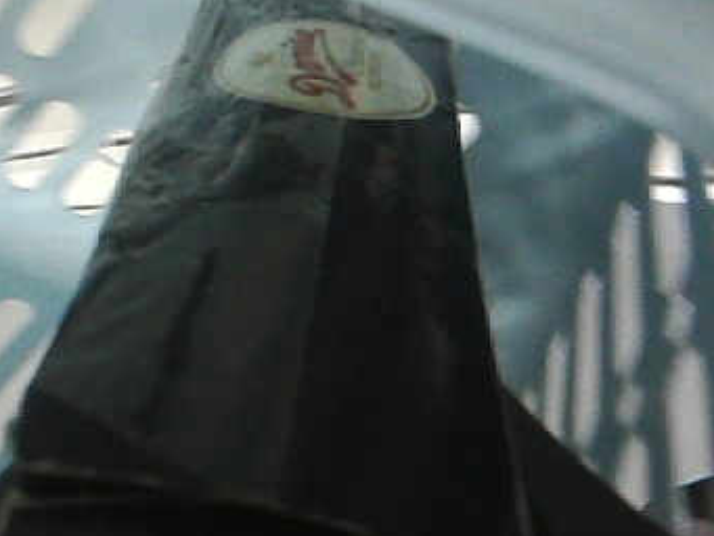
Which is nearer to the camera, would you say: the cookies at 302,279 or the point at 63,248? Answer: It's the cookies at 302,279.
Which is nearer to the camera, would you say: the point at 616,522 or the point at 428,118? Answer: It's the point at 616,522.
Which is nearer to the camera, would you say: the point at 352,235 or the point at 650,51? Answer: It's the point at 650,51.
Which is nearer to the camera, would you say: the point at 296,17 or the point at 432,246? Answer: It's the point at 432,246.
